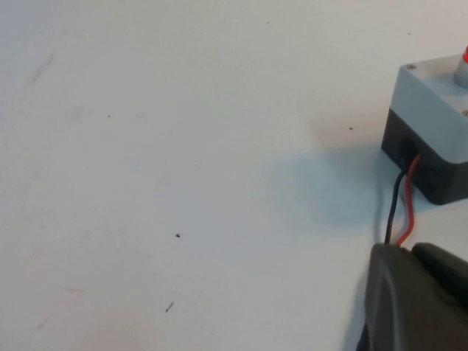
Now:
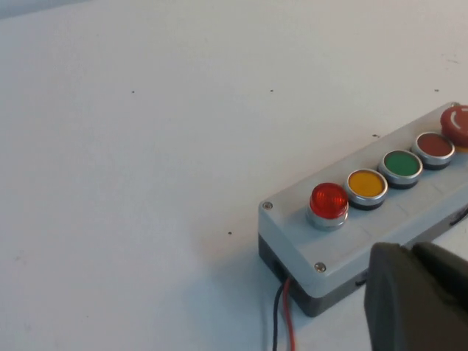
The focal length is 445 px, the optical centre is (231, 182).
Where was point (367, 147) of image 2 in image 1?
out of view
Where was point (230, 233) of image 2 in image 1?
[351, 128]
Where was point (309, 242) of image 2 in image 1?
[457, 95]
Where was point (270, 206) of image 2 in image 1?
[413, 67]
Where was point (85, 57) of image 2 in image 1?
out of view
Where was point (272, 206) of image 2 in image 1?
[416, 68]
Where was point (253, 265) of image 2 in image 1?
[374, 156]
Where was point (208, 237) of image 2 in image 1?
[326, 128]
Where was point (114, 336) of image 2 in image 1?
[220, 183]
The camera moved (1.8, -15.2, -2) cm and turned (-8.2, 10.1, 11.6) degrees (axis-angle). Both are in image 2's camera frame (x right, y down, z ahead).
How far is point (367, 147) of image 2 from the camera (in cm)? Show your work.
Match in image 1: out of view, so can't triangulate
Depth: about 34.3 cm
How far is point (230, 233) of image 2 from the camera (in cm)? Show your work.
Match in image 1: (351, 128)
Lens distortion: small
Without the rotation = (351, 128) rotated by (8.2, -10.1, -11.6) degrees = (253, 49)
Shift in y = 49 - 233 = -184 px
Pixels from centre = 49 - 182 = -133 px
Depth = (focal length * move down - pixels from centre * move ahead) / shift = (445 * (-15.2) - (-133) * (-2)) / (-184) = (-6764 - 266) / (-184) = -7030 / (-184) = 38.2 cm
